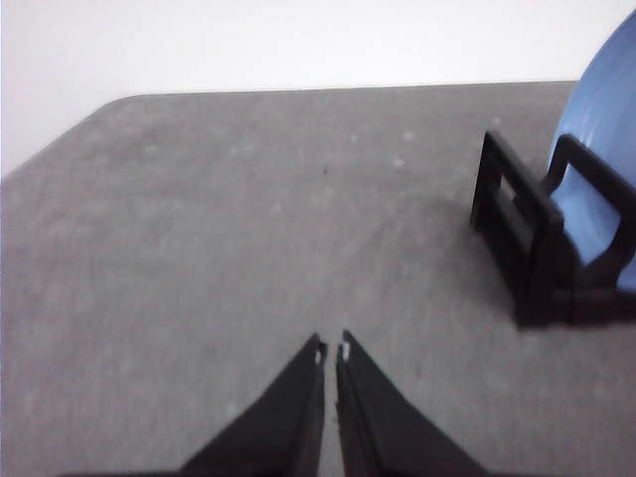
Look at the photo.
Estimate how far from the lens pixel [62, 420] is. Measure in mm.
239 mm
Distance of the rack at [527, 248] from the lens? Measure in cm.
26.5 cm
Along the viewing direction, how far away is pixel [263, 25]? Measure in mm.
657 mm
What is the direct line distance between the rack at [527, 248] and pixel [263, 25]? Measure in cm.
54.6 cm
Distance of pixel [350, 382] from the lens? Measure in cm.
9.6 cm
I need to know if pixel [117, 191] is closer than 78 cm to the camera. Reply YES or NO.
YES
